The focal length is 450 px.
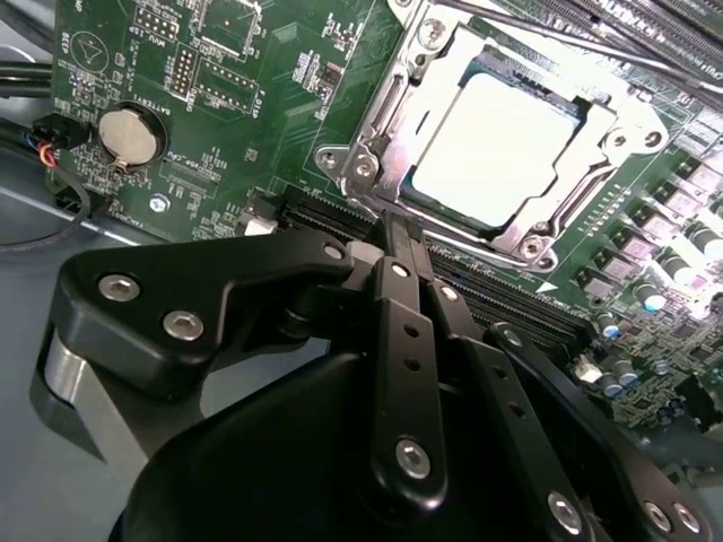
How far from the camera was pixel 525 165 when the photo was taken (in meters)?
0.148

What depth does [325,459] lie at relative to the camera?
0.215ft

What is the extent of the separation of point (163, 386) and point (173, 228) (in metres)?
0.127

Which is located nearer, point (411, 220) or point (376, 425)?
point (376, 425)

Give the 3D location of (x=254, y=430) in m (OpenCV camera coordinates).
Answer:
(-0.015, 0.024, 0.065)

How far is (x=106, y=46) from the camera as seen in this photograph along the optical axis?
144mm

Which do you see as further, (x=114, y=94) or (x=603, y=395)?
(x=603, y=395)

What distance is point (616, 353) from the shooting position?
201mm

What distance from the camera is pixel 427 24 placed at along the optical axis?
13.0cm

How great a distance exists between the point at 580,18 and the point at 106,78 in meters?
0.151

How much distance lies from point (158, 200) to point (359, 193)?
7.9 centimetres

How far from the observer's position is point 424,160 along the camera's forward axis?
0.150m

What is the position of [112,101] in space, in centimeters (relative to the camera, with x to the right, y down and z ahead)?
(-8.6, -5.8, 15.3)

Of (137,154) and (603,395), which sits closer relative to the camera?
(137,154)

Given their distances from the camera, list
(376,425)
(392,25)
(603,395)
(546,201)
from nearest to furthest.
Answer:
(376,425) < (392,25) < (546,201) < (603,395)

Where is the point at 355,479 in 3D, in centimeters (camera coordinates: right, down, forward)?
(-0.1, 3.0, 6.3)

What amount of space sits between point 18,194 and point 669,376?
28.9 cm

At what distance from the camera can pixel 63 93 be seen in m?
0.153

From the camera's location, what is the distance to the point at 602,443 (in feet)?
0.297

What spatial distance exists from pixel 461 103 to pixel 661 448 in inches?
8.05

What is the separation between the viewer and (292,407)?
71 millimetres

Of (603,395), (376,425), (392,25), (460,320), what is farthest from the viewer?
(603,395)
